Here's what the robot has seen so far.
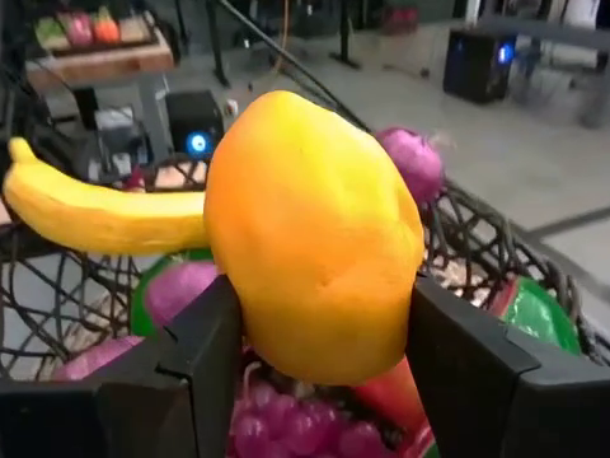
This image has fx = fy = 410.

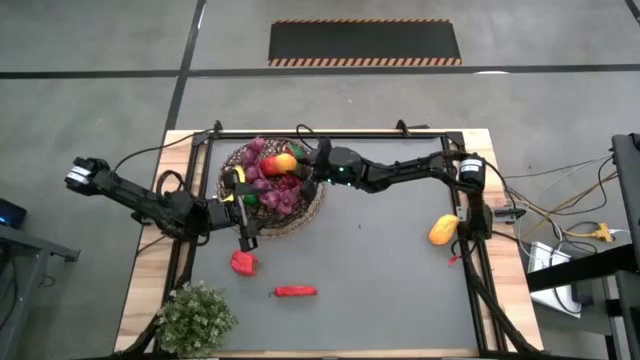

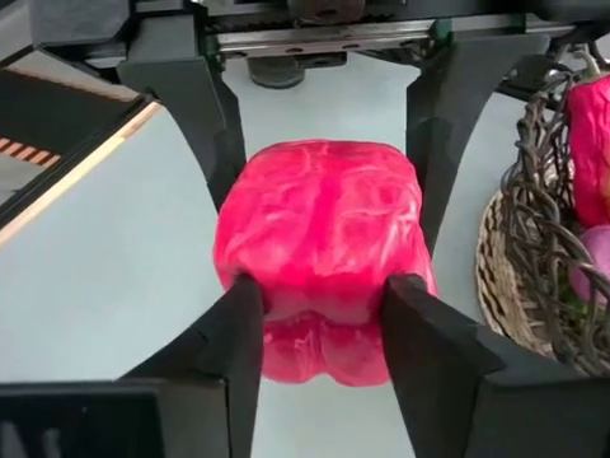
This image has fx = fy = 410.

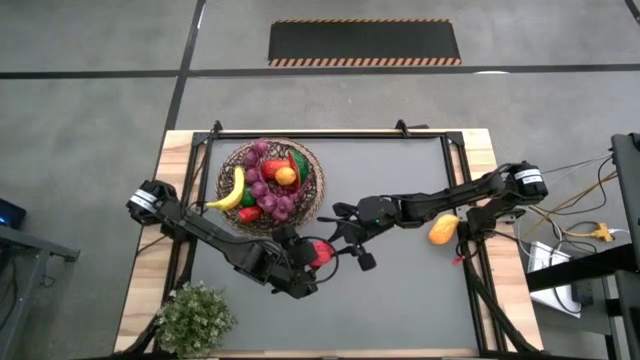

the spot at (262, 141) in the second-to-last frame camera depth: 0.384 m
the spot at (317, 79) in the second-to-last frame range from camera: 0.453 m
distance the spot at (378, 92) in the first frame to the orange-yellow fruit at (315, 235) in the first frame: 3.386 m
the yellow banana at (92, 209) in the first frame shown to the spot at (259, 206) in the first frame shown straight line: 0.179 m
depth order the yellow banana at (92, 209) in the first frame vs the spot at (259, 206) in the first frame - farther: the yellow banana at (92, 209) in the first frame
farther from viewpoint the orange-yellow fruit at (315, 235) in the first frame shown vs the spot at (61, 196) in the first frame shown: the spot at (61, 196) in the first frame shown
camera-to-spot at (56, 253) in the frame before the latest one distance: 0.291 m
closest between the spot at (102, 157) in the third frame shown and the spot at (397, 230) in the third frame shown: the spot at (397, 230) in the third frame shown
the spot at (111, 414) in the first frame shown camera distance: 0.040 m
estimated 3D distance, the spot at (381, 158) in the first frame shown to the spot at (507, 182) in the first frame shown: 2.163 m
